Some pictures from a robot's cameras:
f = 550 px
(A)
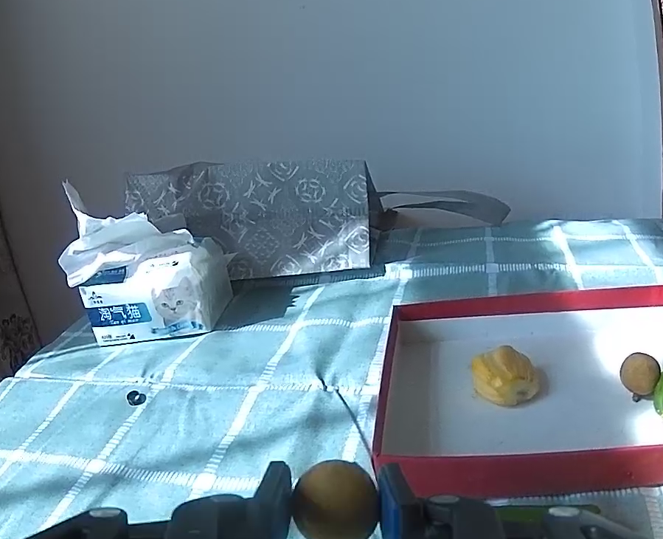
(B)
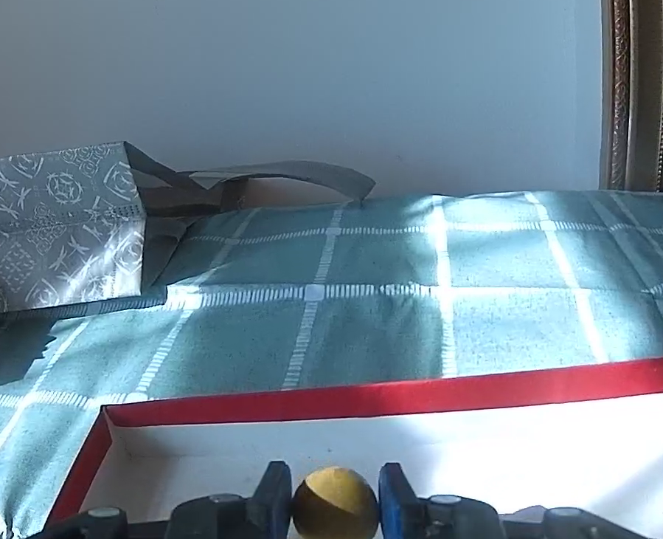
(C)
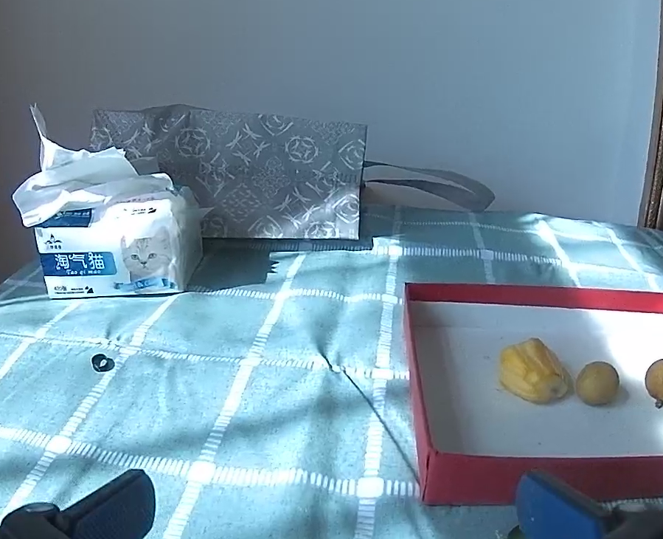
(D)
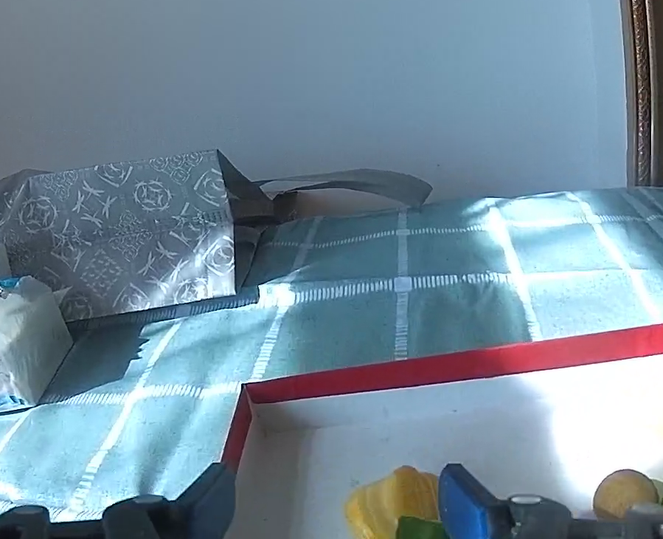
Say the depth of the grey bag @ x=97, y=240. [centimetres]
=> Approx. 43.1 centimetres
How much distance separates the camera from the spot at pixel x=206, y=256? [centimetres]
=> Approx. 42.7 centimetres
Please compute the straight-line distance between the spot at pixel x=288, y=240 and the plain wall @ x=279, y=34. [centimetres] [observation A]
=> Approx. 41.2 centimetres
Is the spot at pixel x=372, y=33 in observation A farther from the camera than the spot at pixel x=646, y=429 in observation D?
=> Yes
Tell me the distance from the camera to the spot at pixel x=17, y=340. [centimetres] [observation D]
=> Approx. 34.5 centimetres
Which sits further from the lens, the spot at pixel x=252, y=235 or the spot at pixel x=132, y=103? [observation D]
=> The spot at pixel x=132, y=103
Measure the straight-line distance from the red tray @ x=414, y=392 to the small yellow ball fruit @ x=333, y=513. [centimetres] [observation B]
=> Approx. 12.7 centimetres
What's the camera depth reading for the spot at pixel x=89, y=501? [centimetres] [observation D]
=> Approx. 26.2 centimetres
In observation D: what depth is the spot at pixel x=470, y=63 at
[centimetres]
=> Approx. 62.2 centimetres
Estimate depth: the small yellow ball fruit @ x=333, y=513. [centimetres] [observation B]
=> Approx. 11.8 centimetres
